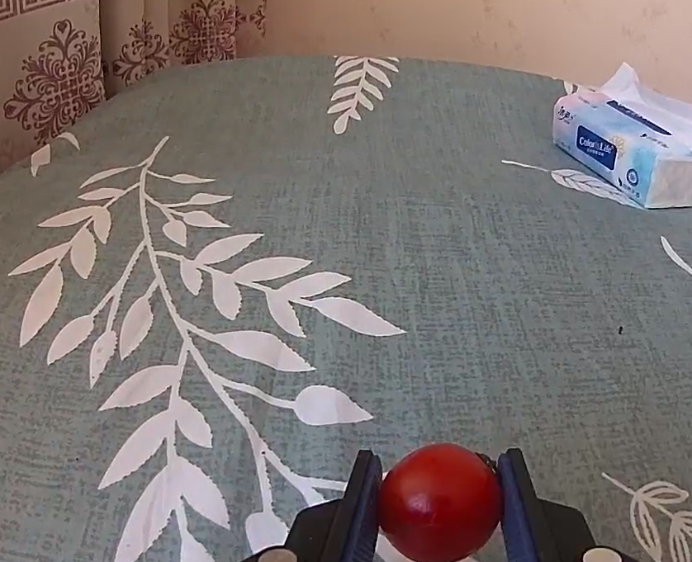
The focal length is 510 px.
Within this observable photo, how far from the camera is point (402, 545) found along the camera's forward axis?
4.09 inches

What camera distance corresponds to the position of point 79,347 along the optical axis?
20.4 cm

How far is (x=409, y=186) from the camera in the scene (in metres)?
0.321

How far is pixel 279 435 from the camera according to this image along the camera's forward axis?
0.174 metres

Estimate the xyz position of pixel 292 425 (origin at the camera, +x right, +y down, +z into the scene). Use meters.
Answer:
(-0.020, 0.051, 0.177)

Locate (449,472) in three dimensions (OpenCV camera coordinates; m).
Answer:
(0.021, 0.041, 0.102)

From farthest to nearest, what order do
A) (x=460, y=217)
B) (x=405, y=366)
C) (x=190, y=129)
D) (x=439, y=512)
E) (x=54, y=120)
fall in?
(x=54, y=120) > (x=190, y=129) > (x=460, y=217) > (x=405, y=366) > (x=439, y=512)

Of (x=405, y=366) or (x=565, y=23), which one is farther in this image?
(x=565, y=23)

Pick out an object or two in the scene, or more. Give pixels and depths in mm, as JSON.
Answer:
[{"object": "round red fruit", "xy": [439, 502], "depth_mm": 98}, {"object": "green leaf-print tablecloth", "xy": [444, 252], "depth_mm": 264}, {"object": "tissue box", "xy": [638, 158], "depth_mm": 311}]

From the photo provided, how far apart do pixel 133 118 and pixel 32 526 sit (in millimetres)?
373

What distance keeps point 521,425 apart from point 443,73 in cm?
40.7

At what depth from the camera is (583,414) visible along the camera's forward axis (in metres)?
0.179

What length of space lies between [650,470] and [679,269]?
0.160 m

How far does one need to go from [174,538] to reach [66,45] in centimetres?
50.5

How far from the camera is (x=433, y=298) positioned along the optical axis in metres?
0.237

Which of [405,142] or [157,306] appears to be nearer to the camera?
[157,306]

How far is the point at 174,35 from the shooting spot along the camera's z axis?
0.714 metres

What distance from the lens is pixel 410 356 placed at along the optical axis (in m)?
0.206
